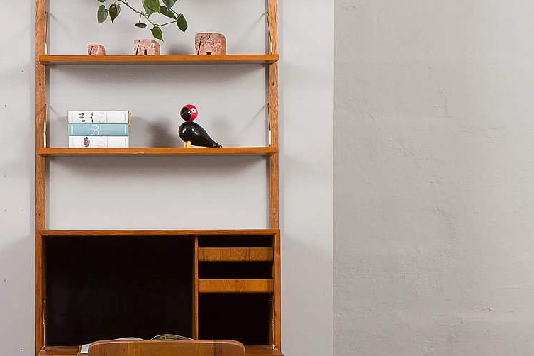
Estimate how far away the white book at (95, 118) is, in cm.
325.8
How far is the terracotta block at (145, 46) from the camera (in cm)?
329.3
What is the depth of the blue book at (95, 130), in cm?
326.0
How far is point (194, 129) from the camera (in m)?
3.262
